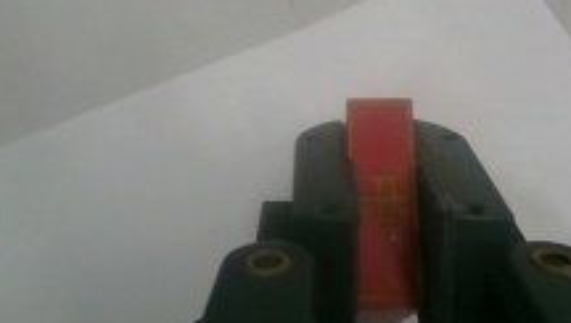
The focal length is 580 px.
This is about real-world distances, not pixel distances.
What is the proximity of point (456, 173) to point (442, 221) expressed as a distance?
11 millimetres

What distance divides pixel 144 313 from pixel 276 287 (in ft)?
0.23

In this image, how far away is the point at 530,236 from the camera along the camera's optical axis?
122mm

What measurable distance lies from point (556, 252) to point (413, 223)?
0.02 m

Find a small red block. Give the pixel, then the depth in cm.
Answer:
(384, 207), 9.1 cm

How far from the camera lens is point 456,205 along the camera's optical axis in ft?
0.25

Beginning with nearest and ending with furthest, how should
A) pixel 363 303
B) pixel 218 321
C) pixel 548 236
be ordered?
pixel 218 321 < pixel 363 303 < pixel 548 236

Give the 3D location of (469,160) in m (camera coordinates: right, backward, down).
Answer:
(0.029, -0.089, 0.000)

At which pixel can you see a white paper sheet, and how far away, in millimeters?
(162,178), 137 millimeters

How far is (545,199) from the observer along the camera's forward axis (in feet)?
0.41

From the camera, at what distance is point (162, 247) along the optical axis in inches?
5.20

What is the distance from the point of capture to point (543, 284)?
2.53 inches

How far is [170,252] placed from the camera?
0.13m

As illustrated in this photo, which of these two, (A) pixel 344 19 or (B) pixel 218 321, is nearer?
(B) pixel 218 321

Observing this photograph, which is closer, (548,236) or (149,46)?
(548,236)

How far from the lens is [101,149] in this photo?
5.58 inches

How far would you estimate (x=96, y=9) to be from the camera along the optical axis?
15.6 cm

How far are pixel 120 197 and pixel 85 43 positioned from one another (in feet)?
0.15

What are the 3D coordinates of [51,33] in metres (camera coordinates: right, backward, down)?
(-0.062, -0.155, -0.034)
